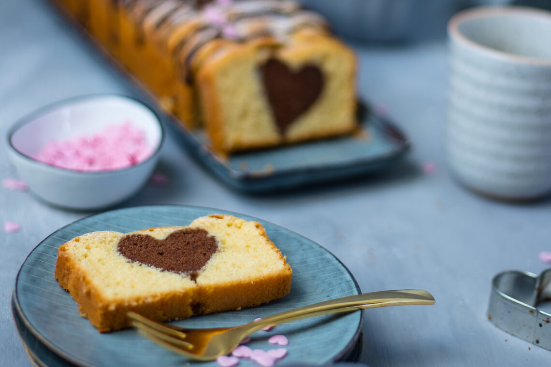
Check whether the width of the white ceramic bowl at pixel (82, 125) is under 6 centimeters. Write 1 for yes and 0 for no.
0
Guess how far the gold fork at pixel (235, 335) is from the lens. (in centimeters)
roughly 36.6 centimeters
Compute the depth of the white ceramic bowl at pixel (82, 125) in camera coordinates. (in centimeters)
roughly 53.8 centimeters
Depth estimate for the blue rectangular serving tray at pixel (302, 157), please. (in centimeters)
roughly 56.6 centimeters
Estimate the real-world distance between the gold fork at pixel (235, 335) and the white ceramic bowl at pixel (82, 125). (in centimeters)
roughly 22.2 centimeters
